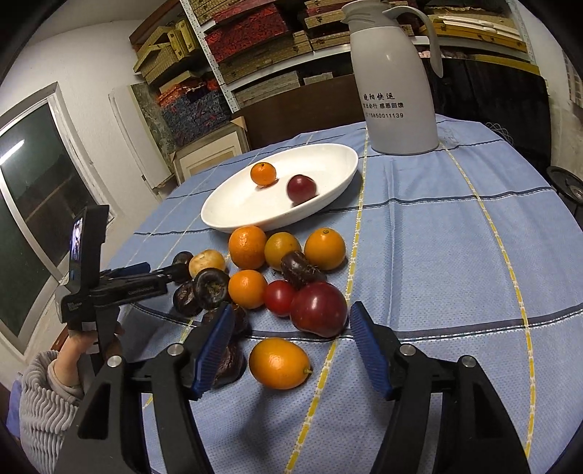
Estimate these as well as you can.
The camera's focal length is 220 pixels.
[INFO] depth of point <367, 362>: 9 cm.
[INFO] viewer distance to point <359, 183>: 30 cm.
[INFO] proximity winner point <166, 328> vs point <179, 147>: Point <166, 328>.
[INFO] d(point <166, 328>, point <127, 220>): 134 cm.
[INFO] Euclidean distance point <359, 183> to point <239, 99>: 120 cm.
